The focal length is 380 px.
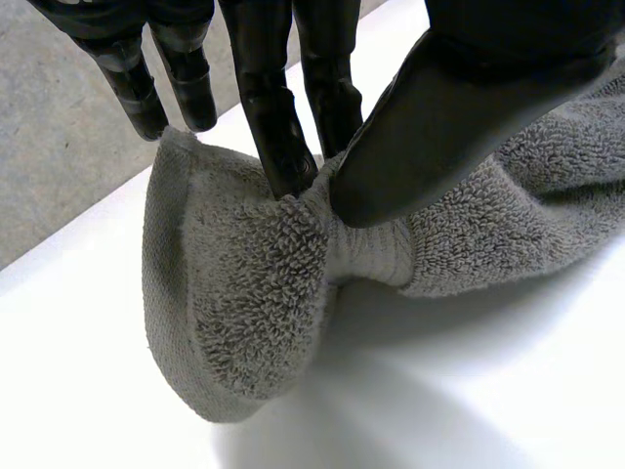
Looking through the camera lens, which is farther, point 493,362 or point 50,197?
point 50,197

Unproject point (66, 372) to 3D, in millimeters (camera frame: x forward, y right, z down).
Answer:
(336, -219, 120)

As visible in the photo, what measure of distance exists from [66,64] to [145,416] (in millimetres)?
577

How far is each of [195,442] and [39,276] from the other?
1.332 ft

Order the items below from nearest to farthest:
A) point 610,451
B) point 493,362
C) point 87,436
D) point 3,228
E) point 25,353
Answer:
point 610,451, point 493,362, point 87,436, point 25,353, point 3,228

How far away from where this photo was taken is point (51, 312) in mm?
423

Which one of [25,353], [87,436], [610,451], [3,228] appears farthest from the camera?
[3,228]

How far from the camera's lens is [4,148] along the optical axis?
0.577m

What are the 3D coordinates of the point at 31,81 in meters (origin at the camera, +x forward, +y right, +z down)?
(0.575, -0.427, -0.237)

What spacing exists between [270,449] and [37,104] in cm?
63.1

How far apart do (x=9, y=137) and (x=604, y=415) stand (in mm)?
759

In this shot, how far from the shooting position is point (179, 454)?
0.820 ft

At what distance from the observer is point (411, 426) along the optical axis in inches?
8.39

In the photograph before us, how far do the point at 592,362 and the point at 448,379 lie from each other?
75 millimetres

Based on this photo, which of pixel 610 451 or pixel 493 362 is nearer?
pixel 610 451

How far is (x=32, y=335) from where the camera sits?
40.2 cm

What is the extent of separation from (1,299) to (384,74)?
0.614m

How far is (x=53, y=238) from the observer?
24.28 inches

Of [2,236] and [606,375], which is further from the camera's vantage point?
[2,236]

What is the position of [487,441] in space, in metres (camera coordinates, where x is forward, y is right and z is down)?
(0.198, 0.091, 0.106)

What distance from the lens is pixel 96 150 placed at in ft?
2.133

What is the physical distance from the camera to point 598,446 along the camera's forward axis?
0.593 feet

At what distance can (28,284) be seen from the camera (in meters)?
0.508
